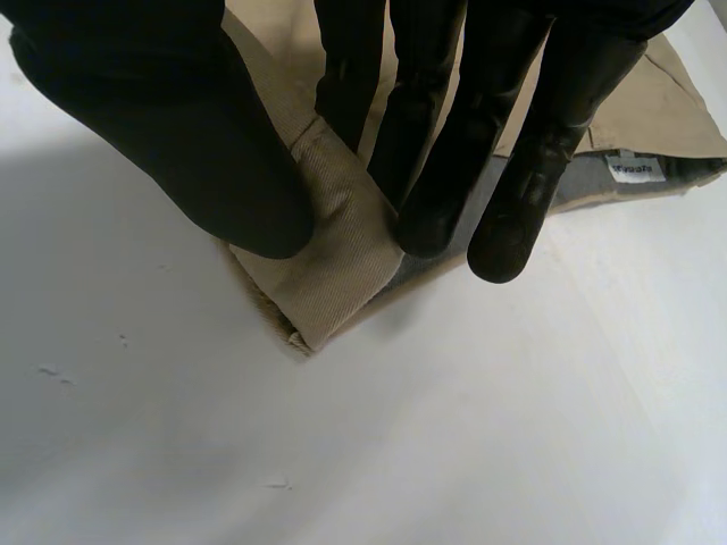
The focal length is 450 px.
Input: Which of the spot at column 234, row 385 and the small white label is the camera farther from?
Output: The small white label, it's more distant.
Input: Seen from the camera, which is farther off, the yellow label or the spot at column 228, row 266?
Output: I can't spot any yellow label.
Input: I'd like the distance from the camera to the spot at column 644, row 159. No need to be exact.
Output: 11 inches from the camera.
